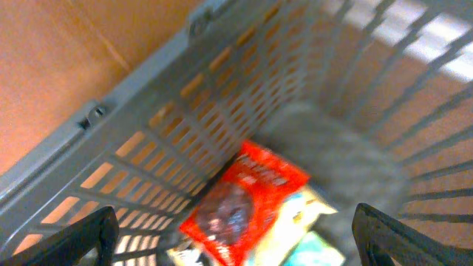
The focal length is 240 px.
**Is the red bag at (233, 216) less than 100 mm away from the gripper tips or not?
A) Yes
B) No**
B

